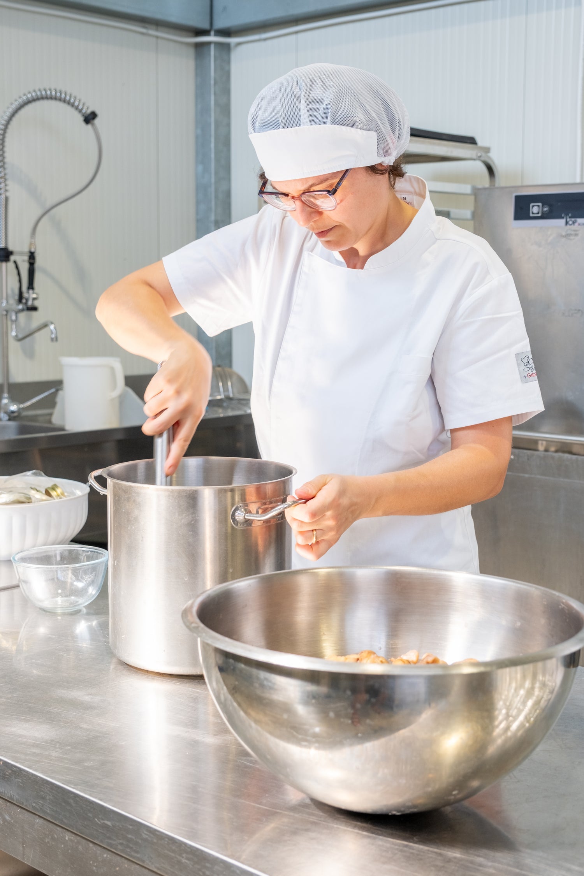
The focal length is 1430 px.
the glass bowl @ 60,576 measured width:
14 centimeters
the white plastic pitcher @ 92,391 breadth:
18 centimeters
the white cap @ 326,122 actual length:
24 centimeters
